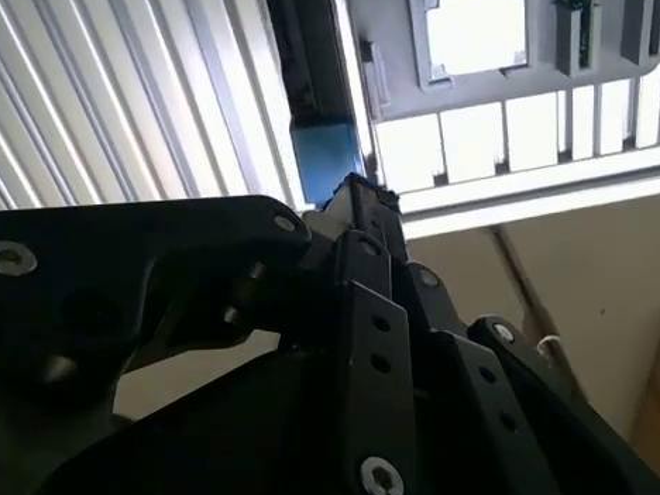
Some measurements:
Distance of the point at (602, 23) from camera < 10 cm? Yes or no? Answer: no
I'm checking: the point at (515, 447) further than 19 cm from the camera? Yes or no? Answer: no
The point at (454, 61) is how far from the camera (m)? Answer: around 0.293 m
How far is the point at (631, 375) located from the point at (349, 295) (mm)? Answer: around 1729 mm
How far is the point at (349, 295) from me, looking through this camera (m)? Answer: around 0.094 m
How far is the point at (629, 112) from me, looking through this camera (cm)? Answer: around 33.2 cm
